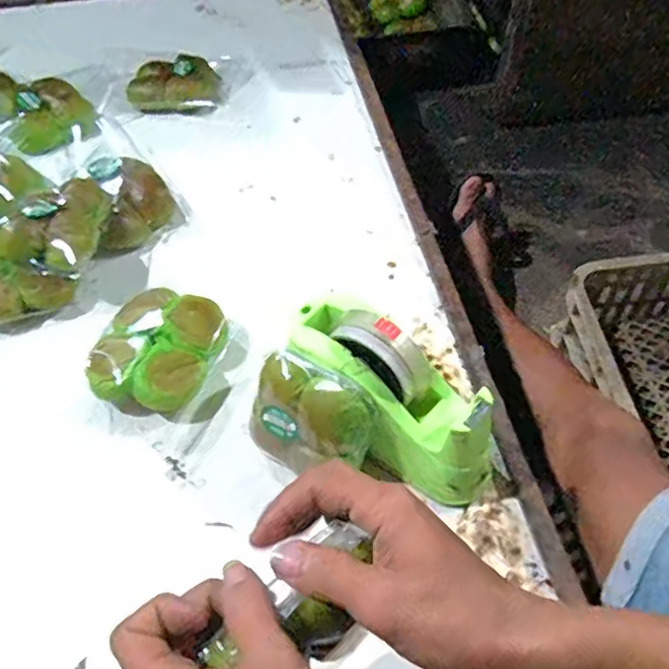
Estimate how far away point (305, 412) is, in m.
0.47
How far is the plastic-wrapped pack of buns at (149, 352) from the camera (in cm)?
58.1
